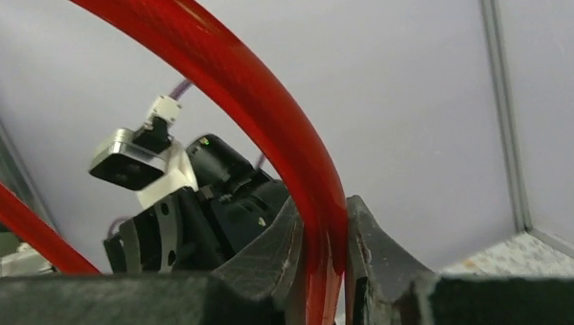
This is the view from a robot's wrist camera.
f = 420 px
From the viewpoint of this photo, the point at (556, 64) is 77.5cm away.
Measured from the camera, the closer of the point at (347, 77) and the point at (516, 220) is the point at (347, 77).
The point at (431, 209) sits 101.1cm from the camera.
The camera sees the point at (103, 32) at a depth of 77.2cm.
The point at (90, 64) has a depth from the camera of 78.3cm.
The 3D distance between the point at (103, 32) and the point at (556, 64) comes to 87.2cm.
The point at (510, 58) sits 90.0cm from the camera.
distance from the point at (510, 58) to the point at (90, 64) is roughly 88.1cm
